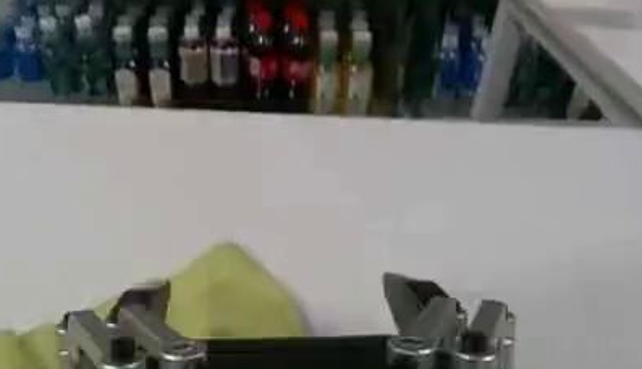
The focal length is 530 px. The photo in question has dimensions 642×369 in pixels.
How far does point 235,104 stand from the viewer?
1132 millimetres

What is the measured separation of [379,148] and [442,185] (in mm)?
52

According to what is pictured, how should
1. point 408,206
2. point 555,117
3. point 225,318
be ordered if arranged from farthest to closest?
point 555,117
point 408,206
point 225,318

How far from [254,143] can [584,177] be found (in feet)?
0.71

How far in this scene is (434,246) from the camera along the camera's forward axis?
0.971ft

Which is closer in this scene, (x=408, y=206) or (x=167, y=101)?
(x=408, y=206)

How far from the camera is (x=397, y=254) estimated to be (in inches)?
11.37

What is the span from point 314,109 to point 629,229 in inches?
34.96

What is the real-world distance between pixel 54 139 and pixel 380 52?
2.842 ft

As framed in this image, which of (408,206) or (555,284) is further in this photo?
(408,206)

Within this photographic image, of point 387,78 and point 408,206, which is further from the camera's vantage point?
point 387,78

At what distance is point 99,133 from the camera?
355 mm

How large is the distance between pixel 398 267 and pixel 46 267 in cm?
18.3

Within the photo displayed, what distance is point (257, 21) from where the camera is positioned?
1066 millimetres

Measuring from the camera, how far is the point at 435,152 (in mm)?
367

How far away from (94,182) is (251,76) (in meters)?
0.83

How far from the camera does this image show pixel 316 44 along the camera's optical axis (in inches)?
43.40

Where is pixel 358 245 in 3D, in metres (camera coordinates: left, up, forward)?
(-0.019, -0.033, 0.292)

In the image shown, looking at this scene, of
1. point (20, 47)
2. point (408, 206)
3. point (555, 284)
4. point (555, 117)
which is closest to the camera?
point (555, 284)

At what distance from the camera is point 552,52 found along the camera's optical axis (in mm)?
707

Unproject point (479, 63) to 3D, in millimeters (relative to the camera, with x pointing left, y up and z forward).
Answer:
(-327, 252, 1137)

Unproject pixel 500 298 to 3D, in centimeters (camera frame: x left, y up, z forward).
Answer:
(-8.8, -5.6, 27.2)

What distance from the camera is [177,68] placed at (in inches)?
44.06
